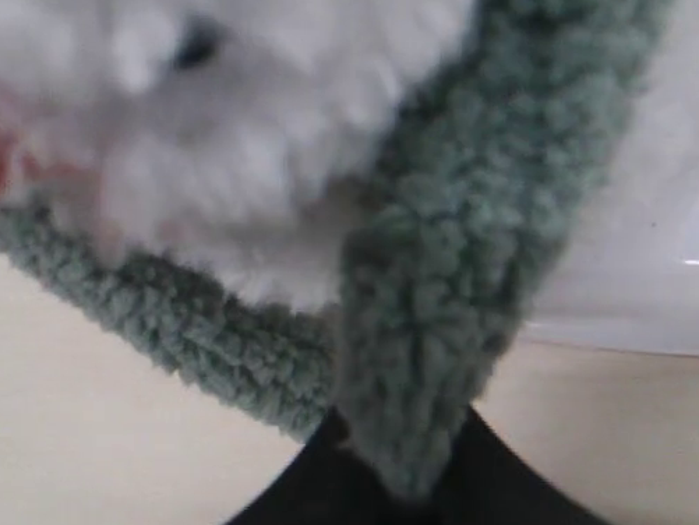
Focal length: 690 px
Tell me the distance from the camera to pixel x=610, y=427.
[a] 461 mm
[b] 101 mm
[c] 168 mm
[d] 278 mm

c

the depth at pixel x=634, y=240?
[a] 91 mm
[b] 305 mm
[c] 167 mm

c

Tell me which of pixel x=94, y=376 and pixel x=597, y=307 sits nearer to the lens.
[a] pixel x=597, y=307
[b] pixel x=94, y=376

a

